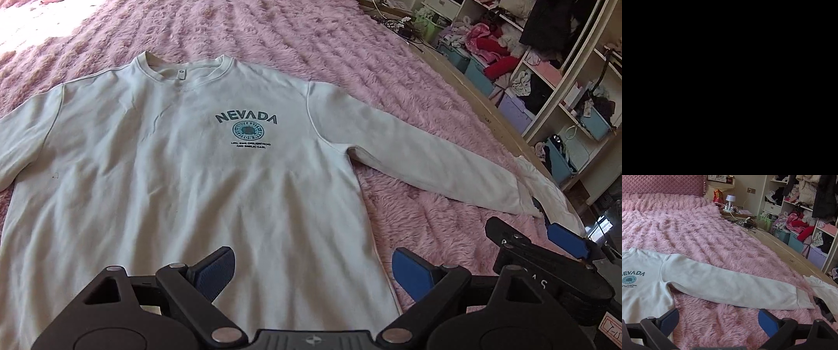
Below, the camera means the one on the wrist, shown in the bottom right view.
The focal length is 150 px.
Give the 3D distance separating the cluttered bedside table at (733, 209) and the point at (690, 312). In metres, please. Number only.
1.52
Camera distance of the cluttered bedside table at (733, 209), in metres? Number only.
1.65
Quick one: the white garment at (827, 294) or the padded headboard at (642, 182), which is farther out from the camera?
padded headboard
the point at (690, 312) vs the point at (791, 177), which is further away
point at (791, 177)
